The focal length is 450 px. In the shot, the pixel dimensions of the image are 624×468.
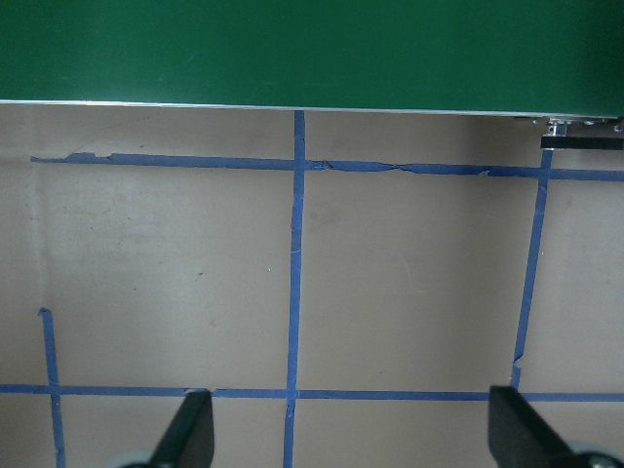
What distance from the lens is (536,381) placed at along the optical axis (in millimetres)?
490

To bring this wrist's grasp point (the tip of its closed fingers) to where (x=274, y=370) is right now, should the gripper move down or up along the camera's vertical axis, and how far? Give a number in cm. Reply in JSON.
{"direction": "down", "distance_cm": 8.7}

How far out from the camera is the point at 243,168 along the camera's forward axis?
1.418ft

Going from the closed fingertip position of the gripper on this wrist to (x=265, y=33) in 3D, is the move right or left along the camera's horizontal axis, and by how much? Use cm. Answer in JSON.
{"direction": "left", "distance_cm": 4.8}

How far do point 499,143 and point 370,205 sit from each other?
13.6 cm

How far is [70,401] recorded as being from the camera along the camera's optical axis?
478 mm

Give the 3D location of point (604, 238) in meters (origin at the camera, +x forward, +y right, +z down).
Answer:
(0.459, 0.295, 0.004)

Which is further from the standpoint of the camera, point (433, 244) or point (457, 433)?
point (457, 433)

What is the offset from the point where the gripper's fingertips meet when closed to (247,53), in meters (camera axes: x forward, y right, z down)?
(0.182, -0.062, -0.194)

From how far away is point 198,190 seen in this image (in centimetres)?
43.6

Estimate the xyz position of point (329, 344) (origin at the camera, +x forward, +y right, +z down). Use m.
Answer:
(0.474, 0.016, 0.116)

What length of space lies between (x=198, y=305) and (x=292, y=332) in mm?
99

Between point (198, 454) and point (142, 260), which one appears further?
point (142, 260)

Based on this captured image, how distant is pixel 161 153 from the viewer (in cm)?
42.7

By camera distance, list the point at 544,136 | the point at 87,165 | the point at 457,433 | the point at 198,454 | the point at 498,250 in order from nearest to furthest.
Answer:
the point at 198,454
the point at 544,136
the point at 87,165
the point at 498,250
the point at 457,433

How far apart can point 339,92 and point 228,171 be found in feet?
0.463

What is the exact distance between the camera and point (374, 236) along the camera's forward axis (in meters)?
0.451

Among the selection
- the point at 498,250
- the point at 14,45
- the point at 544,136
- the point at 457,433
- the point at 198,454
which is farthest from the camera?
the point at 457,433

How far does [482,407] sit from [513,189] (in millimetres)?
238

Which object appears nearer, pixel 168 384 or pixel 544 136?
pixel 544 136

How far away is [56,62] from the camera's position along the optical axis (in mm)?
339

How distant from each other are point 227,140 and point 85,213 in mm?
155

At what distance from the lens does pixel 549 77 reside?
0.351m

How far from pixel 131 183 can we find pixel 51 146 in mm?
79

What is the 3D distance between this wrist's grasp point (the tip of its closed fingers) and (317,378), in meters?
0.335

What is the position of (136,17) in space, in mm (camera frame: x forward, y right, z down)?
(337, -132, -162)

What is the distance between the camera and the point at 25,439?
1.593ft
